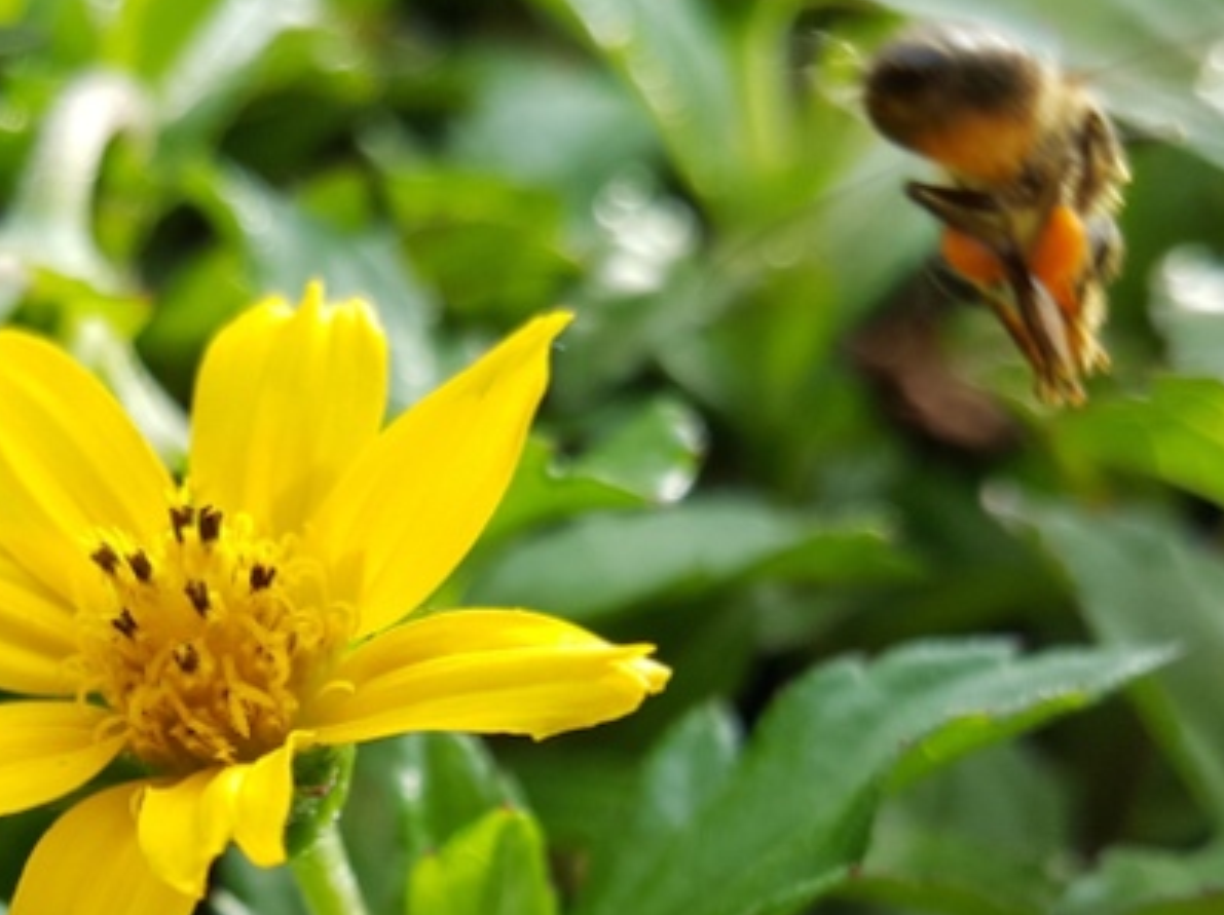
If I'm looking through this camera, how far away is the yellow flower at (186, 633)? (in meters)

Around 0.084 m

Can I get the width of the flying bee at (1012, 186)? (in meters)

Around 0.006 m

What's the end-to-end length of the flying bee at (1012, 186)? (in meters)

Around 0.012 m

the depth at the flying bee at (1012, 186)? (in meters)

Around 0.091 m

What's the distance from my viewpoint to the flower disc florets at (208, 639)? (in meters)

Around 0.085 m

